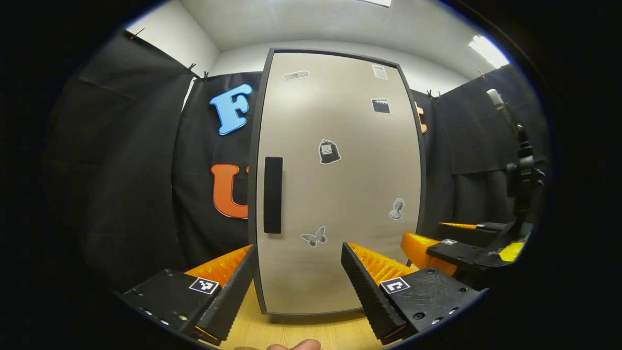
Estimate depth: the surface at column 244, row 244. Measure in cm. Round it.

About 69 cm from the camera.

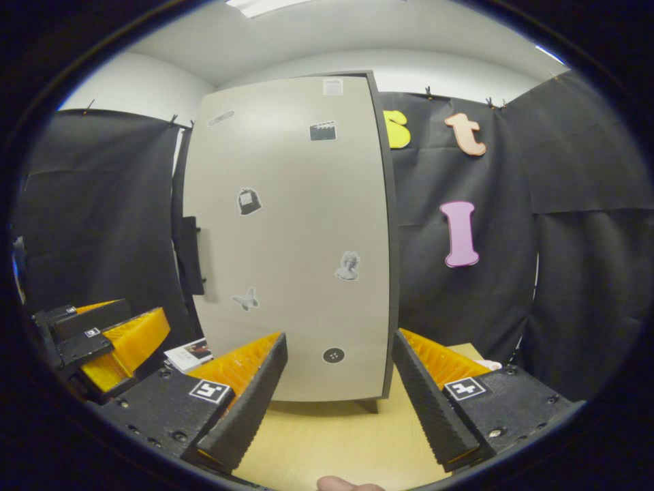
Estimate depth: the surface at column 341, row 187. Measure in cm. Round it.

About 26 cm from the camera.

